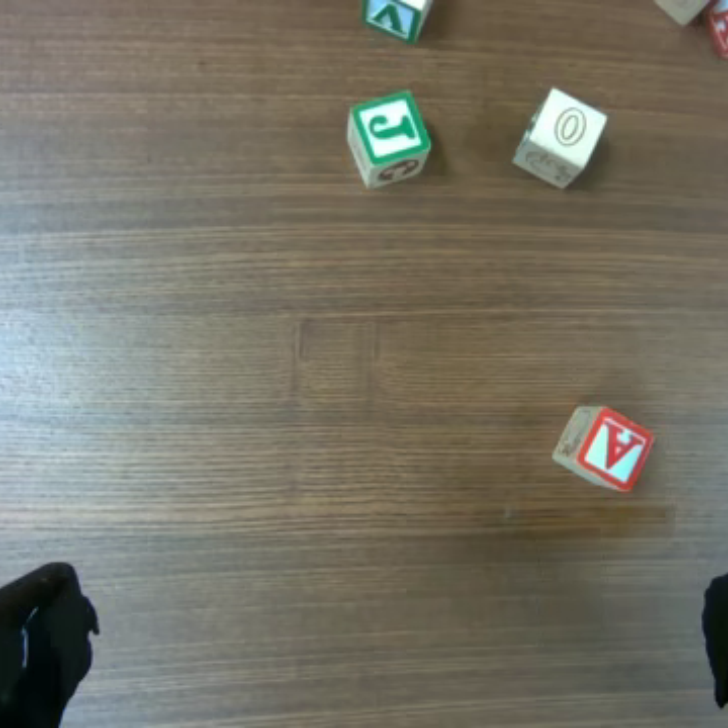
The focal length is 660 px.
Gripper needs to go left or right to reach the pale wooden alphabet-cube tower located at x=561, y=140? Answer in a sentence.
To line up with the pale wooden alphabet-cube tower located at x=561, y=140, the gripper must shift right.
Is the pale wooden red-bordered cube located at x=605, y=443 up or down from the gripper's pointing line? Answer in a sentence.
In the end effector's frame, pointing straight at the pale wooden red-bordered cube located at x=605, y=443 requires the gripper to move down.
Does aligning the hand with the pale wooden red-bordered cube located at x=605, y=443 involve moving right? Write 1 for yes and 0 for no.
1
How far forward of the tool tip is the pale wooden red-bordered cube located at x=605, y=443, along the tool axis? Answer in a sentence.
The along-axis distance from the fingertips to the pale wooden red-bordered cube located at x=605, y=443 works out to 0.181 metres.
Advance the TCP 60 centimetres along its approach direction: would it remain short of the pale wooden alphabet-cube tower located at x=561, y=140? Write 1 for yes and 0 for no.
0
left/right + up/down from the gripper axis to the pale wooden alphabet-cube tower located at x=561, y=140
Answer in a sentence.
The in-plane displacement from the gripper axis to the pale wooden alphabet-cube tower located at x=561, y=140 amounts to 0.071 metres to the right and 0.032 metres up.
